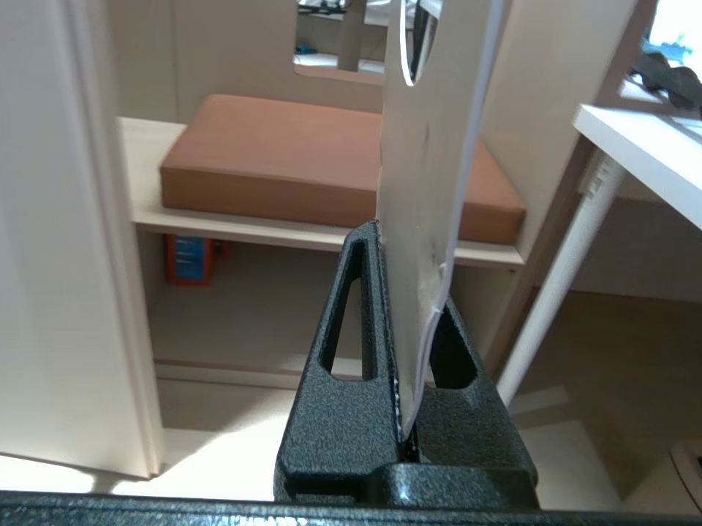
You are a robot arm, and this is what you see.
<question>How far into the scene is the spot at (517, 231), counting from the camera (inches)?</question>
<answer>About 36.2 in</answer>
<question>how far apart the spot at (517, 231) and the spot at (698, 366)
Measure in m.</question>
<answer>About 0.878 m</answer>
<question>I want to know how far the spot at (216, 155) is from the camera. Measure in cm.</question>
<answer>About 87.0 cm</answer>
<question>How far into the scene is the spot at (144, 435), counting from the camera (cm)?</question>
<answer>About 79.4 cm</answer>
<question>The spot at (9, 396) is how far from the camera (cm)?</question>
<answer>About 75.0 cm</answer>
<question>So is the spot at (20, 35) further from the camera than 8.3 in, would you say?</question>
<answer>Yep</answer>
